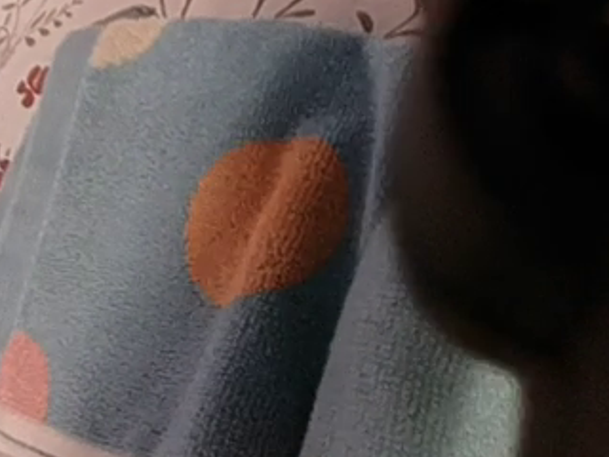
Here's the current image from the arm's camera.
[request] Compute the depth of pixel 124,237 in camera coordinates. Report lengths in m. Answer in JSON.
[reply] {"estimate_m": 0.165}
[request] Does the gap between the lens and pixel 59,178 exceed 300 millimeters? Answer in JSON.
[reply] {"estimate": false}
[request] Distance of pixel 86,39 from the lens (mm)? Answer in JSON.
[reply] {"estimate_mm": 188}
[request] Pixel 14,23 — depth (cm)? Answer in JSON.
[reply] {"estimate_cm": 24.2}
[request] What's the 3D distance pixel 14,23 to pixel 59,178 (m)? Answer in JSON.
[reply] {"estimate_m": 0.107}
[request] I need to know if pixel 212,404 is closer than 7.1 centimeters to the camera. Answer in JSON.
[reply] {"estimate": false}
